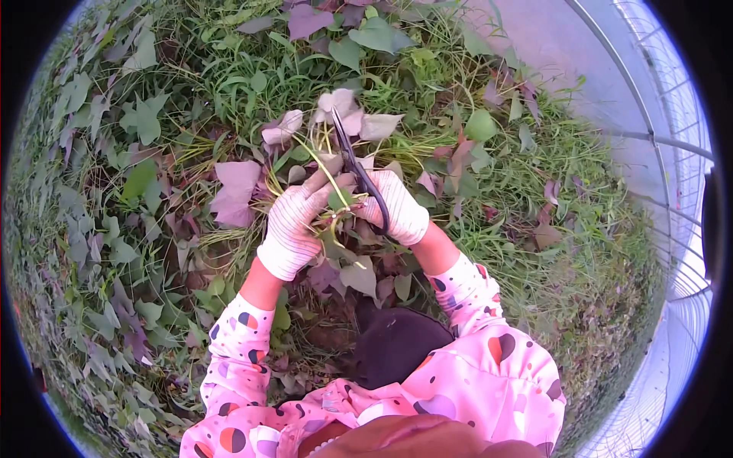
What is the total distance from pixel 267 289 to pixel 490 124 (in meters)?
0.504

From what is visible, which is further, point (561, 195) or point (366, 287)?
point (561, 195)

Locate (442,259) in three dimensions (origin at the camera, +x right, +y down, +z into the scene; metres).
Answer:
(0.118, 0.048, 0.328)

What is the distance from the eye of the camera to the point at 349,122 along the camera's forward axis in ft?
1.260

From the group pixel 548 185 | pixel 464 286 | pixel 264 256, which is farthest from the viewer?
pixel 548 185

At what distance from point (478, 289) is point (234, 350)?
0.390 meters

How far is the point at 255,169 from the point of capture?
37.0 centimetres

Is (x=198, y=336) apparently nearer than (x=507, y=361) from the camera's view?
No

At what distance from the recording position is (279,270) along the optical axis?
28.6 centimetres

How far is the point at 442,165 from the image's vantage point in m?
0.421

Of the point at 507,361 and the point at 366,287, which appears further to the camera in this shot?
the point at 366,287

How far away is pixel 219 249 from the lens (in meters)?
0.529

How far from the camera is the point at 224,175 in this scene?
35.7 centimetres

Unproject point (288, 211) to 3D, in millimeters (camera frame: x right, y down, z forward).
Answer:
(-85, -17, 264)

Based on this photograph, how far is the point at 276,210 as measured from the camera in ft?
0.912

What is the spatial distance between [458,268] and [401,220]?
126mm

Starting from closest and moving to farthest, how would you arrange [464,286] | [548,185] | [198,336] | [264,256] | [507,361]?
[507,361]
[264,256]
[464,286]
[198,336]
[548,185]

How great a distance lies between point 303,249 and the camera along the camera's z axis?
28.5 centimetres

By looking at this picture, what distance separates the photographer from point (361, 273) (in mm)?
399

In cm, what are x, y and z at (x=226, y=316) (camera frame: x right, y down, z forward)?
(-21.0, 13.9, 30.1)

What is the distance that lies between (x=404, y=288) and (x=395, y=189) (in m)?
0.253

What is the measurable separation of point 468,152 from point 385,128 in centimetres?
16.1

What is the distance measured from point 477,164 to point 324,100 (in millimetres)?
313
